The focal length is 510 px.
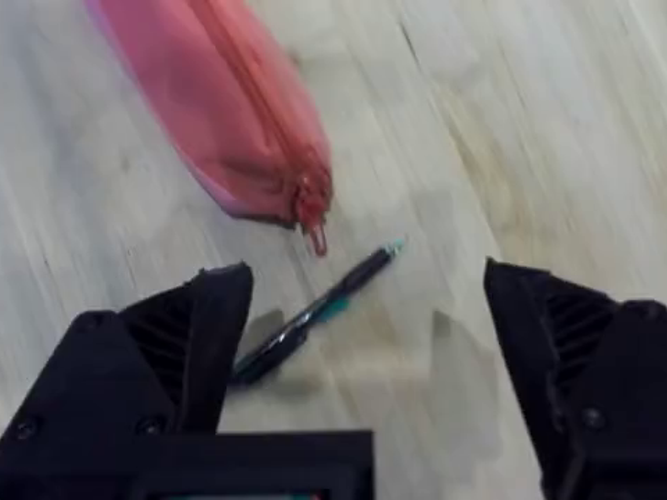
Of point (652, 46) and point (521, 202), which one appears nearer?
point (521, 202)

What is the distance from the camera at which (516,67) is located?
36.7cm

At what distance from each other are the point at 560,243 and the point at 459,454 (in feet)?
0.528

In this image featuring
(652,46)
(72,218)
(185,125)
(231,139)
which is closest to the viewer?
(231,139)

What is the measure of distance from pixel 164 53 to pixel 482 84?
218mm

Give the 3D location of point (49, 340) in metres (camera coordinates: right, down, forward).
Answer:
(-0.169, 0.054, 0.315)

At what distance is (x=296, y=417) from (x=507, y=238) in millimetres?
186

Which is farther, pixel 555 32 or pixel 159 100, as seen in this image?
pixel 555 32

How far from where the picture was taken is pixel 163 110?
11.79 inches

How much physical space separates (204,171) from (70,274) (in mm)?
107

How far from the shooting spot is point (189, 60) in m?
0.262

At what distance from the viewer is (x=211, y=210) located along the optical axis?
334 millimetres

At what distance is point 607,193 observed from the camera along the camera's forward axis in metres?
0.361

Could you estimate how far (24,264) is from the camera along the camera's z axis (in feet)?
1.051

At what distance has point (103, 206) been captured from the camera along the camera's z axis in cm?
32.9

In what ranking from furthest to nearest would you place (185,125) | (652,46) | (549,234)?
1. (652,46)
2. (549,234)
3. (185,125)

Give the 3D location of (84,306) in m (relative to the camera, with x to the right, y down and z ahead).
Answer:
(-0.151, 0.034, 0.320)

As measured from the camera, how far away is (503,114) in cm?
36.1

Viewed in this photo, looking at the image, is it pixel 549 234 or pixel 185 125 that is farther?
pixel 549 234

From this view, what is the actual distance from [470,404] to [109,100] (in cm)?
30.8

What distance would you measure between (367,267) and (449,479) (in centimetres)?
14.5

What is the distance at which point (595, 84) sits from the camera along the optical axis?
0.372 metres

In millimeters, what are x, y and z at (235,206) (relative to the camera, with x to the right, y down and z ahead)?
(-59, -27, 313)
